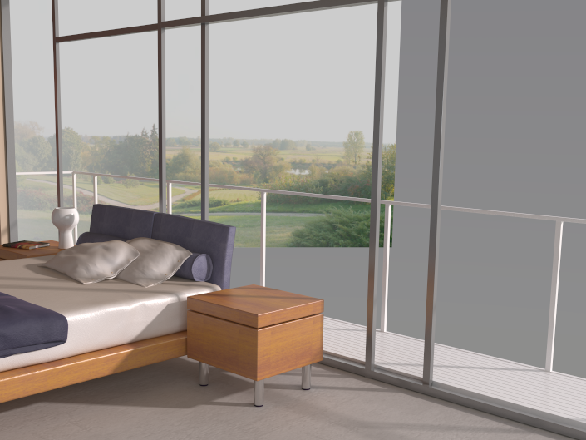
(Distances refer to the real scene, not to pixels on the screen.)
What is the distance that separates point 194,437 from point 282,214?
21704 millimetres

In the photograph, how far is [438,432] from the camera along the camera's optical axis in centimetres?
390

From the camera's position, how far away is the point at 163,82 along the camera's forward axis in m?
6.04

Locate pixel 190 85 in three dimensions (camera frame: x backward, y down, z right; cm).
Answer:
(-2460, -443, -336)

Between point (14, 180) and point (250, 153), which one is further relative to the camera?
point (250, 153)

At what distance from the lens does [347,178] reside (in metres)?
25.6

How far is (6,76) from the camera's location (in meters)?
7.86

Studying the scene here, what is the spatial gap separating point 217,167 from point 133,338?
20.8 m

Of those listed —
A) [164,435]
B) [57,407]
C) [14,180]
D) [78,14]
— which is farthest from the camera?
[78,14]

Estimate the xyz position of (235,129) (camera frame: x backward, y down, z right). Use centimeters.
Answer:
(-2493, -303, -192)

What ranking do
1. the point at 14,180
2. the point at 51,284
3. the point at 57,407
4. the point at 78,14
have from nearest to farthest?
the point at 57,407 → the point at 51,284 → the point at 14,180 → the point at 78,14

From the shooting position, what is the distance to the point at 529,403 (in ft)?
13.5

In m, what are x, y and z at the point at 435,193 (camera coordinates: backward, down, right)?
(-4.35, -0.16, 0.84)

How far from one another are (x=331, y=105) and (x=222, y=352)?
21.5 metres

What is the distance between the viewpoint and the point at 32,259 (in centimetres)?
571

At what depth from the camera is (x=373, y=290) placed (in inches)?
184

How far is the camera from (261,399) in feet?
13.9

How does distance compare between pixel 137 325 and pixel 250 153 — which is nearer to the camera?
pixel 137 325

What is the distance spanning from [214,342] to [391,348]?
1436mm

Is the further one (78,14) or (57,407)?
(78,14)

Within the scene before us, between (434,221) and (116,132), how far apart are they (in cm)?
2136

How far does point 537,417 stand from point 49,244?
437cm

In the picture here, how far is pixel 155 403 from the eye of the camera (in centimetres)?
426
